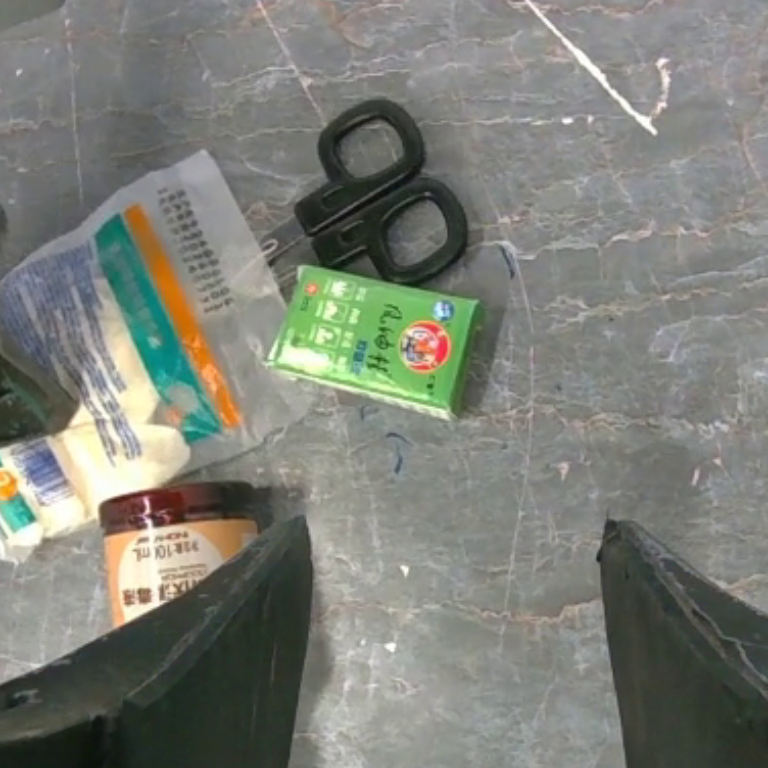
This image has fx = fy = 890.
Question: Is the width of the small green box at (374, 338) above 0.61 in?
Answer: yes

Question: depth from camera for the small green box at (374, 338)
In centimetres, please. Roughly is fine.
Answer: about 26 cm

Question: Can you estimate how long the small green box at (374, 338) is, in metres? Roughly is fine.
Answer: about 0.06 m

